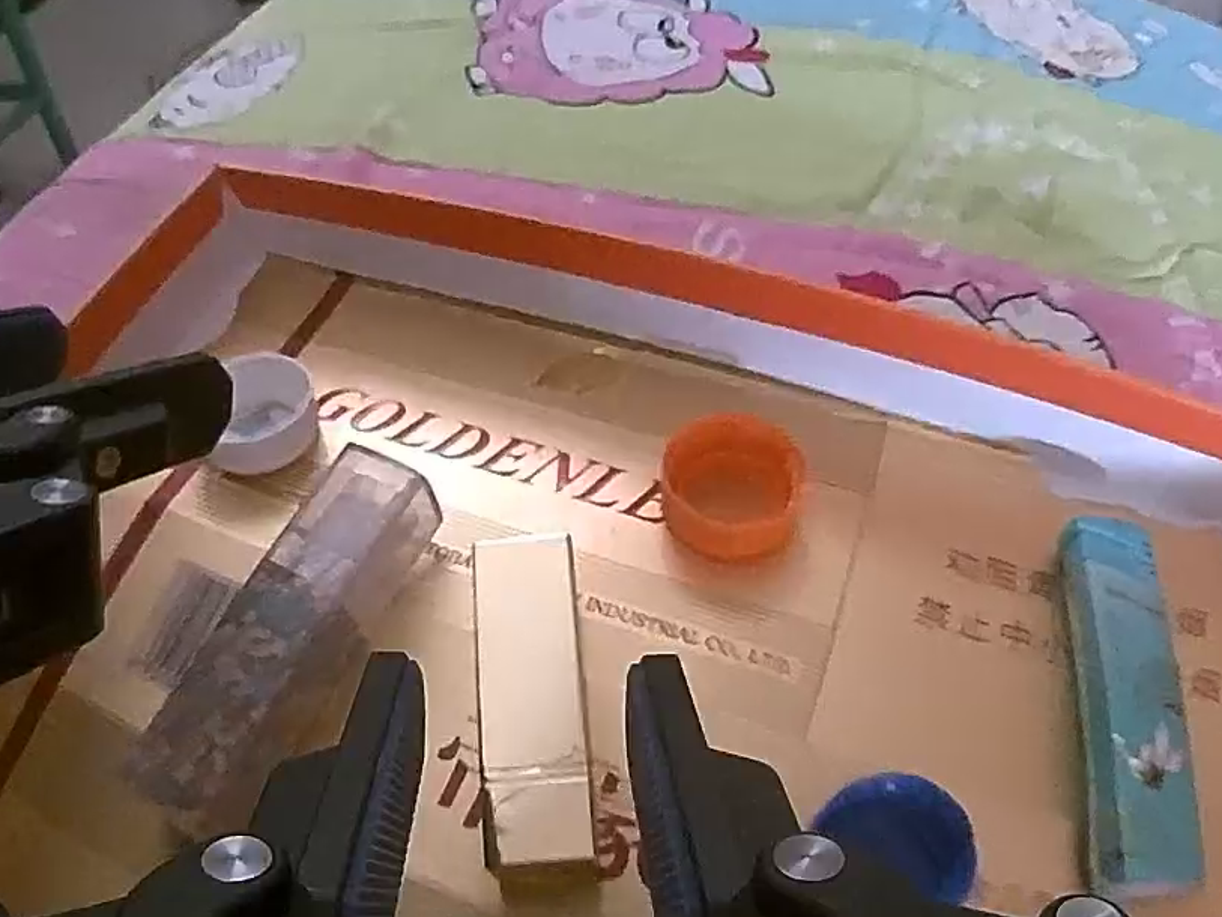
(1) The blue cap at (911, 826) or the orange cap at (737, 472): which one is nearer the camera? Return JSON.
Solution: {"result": "blue cap"}
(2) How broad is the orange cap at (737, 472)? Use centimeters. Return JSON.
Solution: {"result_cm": 2.9}
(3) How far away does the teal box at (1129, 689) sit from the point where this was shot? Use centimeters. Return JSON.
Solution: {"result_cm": 14.5}
